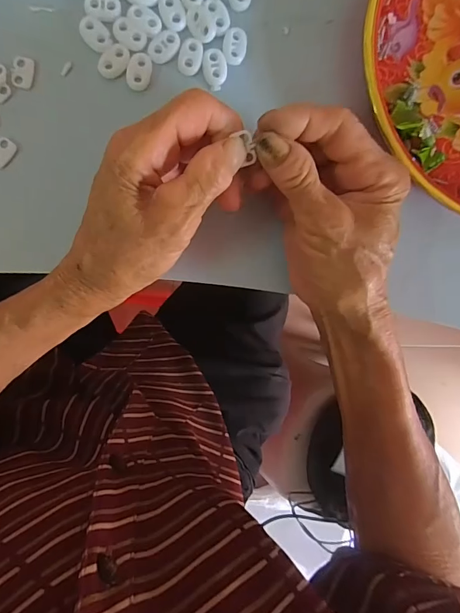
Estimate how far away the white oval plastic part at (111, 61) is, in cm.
23.7
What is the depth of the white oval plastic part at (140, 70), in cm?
23.9
